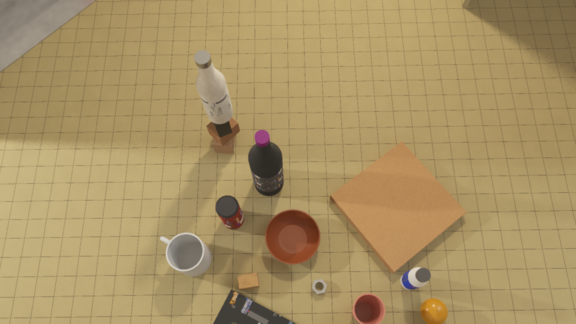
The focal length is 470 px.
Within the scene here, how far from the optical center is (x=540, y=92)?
1304mm

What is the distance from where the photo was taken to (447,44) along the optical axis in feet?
4.456

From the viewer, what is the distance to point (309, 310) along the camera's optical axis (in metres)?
1.115

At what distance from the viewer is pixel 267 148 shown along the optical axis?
38.14 inches

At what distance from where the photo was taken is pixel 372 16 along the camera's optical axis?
4.571ft

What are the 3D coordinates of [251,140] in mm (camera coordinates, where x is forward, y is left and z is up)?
(1263, 97, 57)

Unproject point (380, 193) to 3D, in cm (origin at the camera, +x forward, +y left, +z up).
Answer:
(117.9, -23.1, -7.9)

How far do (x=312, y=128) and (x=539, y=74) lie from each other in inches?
25.75

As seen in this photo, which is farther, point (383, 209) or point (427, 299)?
point (383, 209)

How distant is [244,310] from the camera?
110.3 cm

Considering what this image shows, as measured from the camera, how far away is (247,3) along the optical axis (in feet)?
4.633

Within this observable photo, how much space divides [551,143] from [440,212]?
378mm

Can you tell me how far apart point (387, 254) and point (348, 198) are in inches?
6.45

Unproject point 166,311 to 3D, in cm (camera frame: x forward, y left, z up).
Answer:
(111.7, 28.7, -35.2)

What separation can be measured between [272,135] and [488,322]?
0.694 meters

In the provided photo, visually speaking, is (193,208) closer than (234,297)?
No

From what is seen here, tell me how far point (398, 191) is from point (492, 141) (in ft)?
1.001

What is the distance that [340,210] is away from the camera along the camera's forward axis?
1188 millimetres

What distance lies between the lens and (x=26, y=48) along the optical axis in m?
1.359

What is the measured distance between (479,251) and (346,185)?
35.9 cm
